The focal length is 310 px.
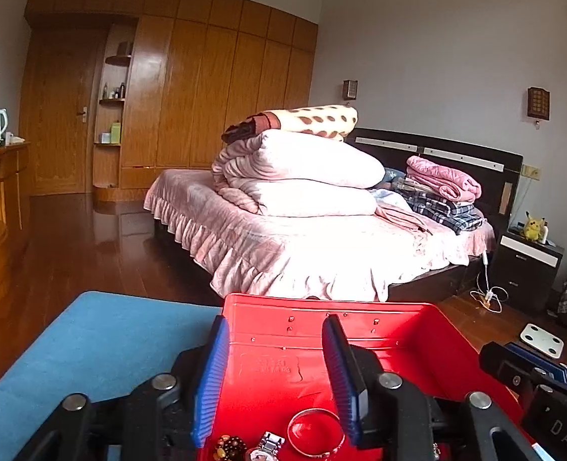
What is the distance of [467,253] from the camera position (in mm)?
1669

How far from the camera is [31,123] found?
98.96 inches

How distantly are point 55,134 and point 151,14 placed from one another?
1.736 metres

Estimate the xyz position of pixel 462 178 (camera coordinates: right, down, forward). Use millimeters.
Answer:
(1004, -299, 1512)

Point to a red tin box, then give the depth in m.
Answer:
(376, 334), 0.344 m

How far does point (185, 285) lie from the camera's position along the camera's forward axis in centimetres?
157.1

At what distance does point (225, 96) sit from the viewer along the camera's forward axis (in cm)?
328.0

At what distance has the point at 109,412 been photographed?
0.203ft

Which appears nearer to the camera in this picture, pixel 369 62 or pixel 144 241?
pixel 144 241

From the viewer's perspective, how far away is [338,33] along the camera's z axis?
3331 millimetres

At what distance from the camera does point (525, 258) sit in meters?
1.569

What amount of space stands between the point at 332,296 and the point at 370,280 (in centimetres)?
19.3

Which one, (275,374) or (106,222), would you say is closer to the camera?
(275,374)

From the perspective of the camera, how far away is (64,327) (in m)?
0.289

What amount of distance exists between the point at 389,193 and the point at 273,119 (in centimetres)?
89.1

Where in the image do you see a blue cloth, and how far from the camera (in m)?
[99, 343], 0.283 m

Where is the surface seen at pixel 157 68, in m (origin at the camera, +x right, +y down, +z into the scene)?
(-1.313, -1.736, 2.755)

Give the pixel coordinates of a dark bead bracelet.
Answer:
[228,448]

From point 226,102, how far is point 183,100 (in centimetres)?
51.6

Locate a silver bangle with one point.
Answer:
(316,432)

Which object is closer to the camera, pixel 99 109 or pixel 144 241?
pixel 144 241
